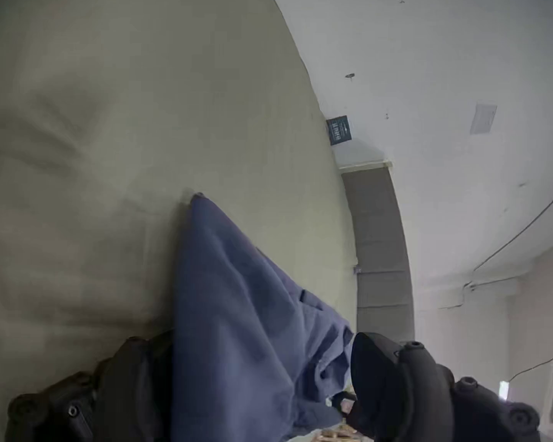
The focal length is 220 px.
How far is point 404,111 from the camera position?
36.51 inches

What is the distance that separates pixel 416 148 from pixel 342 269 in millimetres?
1007

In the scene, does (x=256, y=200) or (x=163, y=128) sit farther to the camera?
(x=256, y=200)

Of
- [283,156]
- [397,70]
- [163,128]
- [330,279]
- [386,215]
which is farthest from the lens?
[386,215]

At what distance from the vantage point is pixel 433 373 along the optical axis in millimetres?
52

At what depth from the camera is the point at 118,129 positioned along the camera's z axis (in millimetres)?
68

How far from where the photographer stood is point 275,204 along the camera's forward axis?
0.717ft

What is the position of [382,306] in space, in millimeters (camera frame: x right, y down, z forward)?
(482, 377, 853)

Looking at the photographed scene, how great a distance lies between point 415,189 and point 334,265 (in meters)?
1.35

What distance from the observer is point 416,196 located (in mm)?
1523

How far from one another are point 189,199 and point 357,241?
40.37 inches

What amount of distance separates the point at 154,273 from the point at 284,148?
0.23 metres

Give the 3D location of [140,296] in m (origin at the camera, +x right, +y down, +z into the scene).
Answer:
(-0.054, 0.029, 0.072)

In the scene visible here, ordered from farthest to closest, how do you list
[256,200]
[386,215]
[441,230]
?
[441,230] → [386,215] → [256,200]

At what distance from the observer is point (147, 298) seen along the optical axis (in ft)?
0.24

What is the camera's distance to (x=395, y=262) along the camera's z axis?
3.003 ft

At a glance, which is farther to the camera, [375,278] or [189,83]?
[375,278]

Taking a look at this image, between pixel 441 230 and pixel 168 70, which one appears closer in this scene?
pixel 168 70

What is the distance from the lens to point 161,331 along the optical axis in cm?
7.8

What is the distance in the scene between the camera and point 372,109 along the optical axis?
95.7 centimetres

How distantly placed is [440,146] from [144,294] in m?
1.54

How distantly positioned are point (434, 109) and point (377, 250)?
827 millimetres

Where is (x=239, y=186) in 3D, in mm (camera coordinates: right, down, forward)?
(-27, -26, 157)
